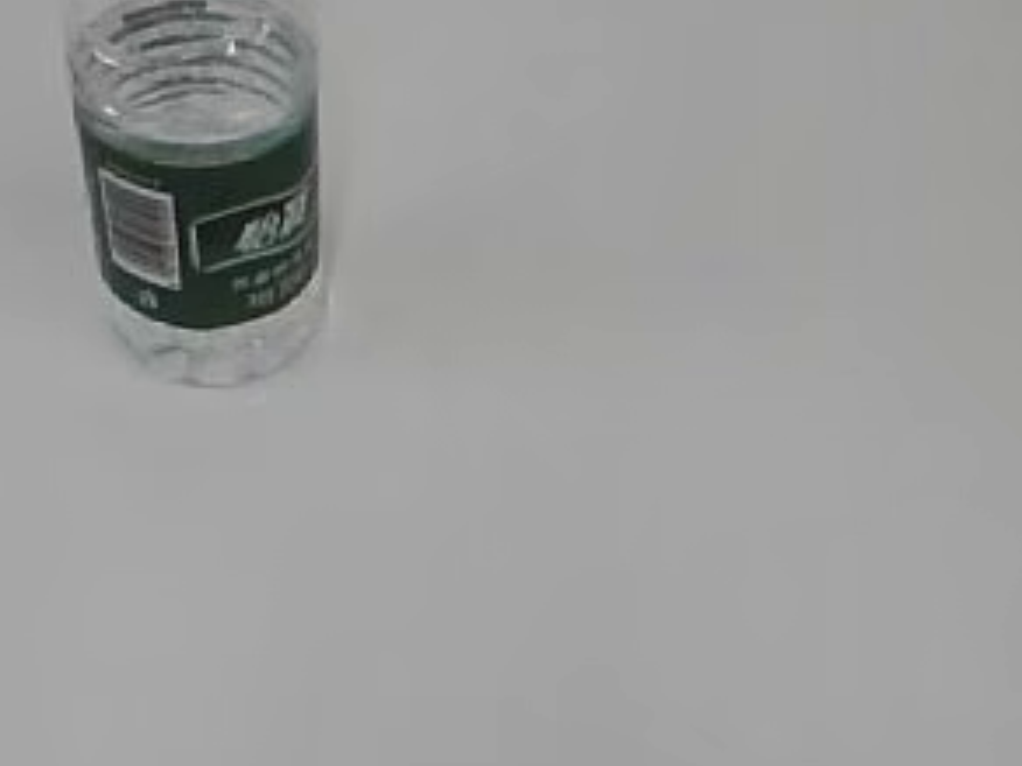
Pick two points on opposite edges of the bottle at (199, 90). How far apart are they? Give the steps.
Actual size: about 5.5 cm
Endpoints: (76, 97), (317, 85)
Size in the image = sqrt((317 - 76)^2 + (97 - 85)^2) = 241 px
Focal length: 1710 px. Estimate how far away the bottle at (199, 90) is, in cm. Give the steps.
Depth = focal length * actual size / size in the image = 1710 * 5.5 / 241 = 39.0 cm
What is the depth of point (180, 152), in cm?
38.7
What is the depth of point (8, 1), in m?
0.539
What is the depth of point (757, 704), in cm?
39.7
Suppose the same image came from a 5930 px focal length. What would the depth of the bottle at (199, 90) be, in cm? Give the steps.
Depth = focal length * actual size / size in the image = 5930 * 5.5 / 241 = 135.3 cm
